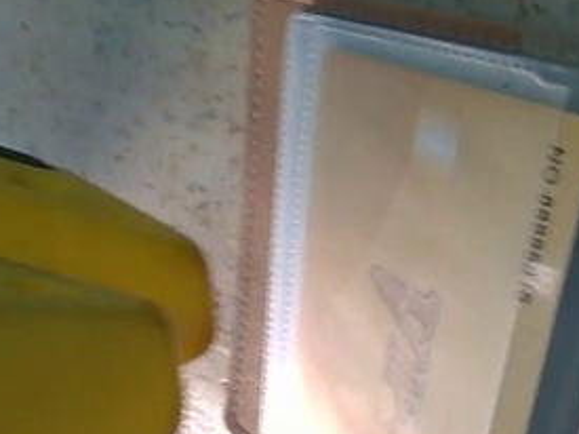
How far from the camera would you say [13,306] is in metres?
0.07

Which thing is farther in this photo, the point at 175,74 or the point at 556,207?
the point at 175,74

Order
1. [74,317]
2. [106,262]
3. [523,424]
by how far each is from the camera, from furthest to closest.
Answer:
[523,424] > [106,262] > [74,317]

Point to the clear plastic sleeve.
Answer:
(380, 371)

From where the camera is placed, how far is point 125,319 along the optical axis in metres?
0.08

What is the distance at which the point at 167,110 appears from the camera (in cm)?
20.3

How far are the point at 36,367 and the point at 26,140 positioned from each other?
0.20 m

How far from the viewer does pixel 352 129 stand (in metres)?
0.15

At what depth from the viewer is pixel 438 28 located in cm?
14.3

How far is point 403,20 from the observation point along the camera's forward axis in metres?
0.15

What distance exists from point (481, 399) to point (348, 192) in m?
0.04

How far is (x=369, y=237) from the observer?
5.82 inches

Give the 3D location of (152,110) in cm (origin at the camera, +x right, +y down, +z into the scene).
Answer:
(-3.3, -2.5, 20.7)

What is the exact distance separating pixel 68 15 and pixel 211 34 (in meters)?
0.06

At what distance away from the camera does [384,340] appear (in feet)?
0.49

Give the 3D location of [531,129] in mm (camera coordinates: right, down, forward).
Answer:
(35, -13, 121)

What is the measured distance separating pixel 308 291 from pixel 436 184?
0.04 metres

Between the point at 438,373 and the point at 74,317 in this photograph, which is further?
the point at 438,373
